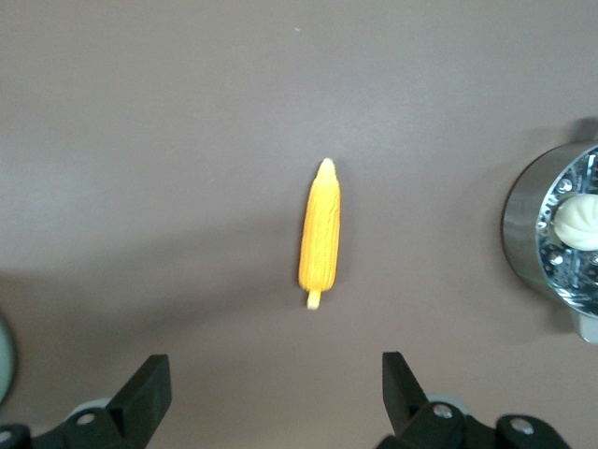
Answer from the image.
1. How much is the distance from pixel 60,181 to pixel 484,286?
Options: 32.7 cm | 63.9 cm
63.9 cm
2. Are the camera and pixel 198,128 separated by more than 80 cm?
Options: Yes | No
No
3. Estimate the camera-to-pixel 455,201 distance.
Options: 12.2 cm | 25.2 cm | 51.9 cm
51.9 cm
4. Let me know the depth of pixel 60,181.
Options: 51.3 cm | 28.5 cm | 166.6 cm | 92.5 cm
51.3 cm
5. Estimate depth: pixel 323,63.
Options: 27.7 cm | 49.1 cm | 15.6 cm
49.1 cm
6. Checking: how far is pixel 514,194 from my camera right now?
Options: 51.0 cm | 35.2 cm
51.0 cm
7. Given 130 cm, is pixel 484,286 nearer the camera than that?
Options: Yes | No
Yes
